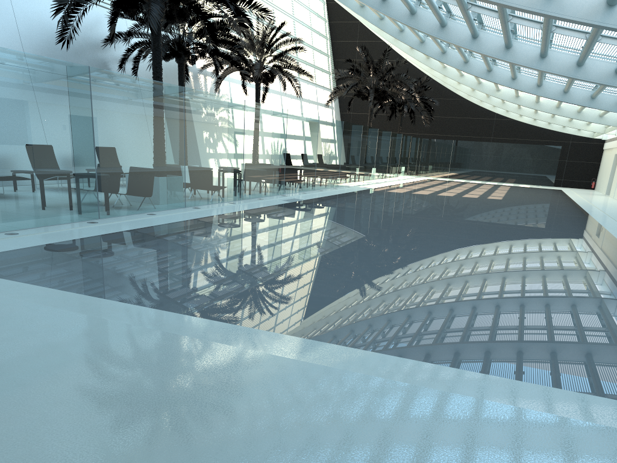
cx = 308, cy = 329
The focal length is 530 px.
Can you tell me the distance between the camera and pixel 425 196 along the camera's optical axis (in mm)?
21457

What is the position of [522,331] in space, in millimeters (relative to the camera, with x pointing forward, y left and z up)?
(5211, -2119, -25)

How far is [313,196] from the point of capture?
705 inches

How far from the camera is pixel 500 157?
3633 centimetres

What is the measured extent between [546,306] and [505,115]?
35017 millimetres

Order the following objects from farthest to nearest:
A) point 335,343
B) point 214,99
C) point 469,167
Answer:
point 469,167, point 214,99, point 335,343

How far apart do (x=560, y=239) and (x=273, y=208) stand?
23.2 feet

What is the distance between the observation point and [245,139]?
14597 mm

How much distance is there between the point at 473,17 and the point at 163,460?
14373 millimetres

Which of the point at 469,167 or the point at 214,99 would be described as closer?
the point at 214,99

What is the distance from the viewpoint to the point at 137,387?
11.3 ft

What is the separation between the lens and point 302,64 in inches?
1353

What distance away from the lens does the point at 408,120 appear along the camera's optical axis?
39.1 meters

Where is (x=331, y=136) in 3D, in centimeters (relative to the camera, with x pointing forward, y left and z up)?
(2077, -92, 762)

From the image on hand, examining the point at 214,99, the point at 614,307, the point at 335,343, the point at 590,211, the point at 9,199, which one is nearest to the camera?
the point at 335,343

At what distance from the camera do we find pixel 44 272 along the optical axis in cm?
622

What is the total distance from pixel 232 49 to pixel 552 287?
1571 centimetres

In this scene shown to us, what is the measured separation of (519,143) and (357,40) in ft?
46.3

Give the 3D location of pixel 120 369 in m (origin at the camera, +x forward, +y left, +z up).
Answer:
(3.68, 1.31, -0.28)

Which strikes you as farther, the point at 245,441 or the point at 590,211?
the point at 590,211

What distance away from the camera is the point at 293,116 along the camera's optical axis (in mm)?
17172

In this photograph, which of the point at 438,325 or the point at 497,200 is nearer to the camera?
the point at 438,325

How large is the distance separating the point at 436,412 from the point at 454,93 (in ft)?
129
